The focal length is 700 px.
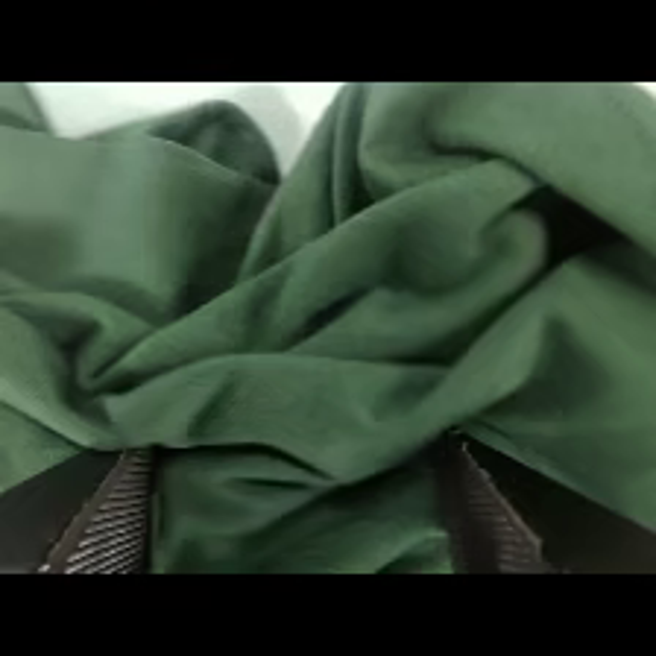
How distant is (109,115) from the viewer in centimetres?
19.3

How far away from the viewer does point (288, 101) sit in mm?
186

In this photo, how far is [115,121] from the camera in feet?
0.633

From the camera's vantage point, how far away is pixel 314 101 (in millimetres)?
184
